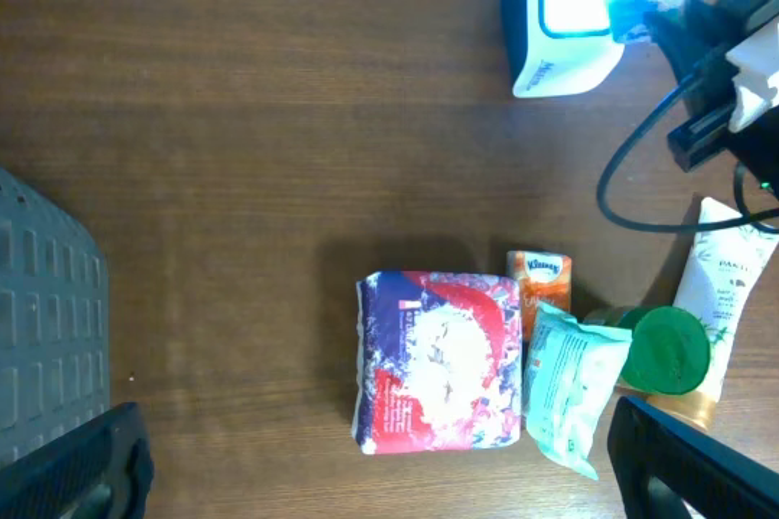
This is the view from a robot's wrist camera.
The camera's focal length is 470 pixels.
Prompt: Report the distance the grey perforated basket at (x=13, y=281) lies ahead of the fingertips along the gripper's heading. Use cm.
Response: Around 14.2 cm to go.

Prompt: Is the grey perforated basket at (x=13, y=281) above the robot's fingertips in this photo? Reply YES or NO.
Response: YES.

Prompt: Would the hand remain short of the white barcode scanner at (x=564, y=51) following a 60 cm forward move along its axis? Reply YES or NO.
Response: NO

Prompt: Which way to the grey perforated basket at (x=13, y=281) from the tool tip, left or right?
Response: Hmm, left.

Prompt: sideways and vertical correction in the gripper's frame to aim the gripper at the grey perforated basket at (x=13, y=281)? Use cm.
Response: The gripper should go 19.4 cm left and 4.5 cm down.

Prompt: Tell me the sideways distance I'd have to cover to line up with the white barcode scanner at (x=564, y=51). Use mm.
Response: 153 mm right, roughly.

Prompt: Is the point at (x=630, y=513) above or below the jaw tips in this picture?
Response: The point at (x=630, y=513) appears below the jaw tips in the picture.

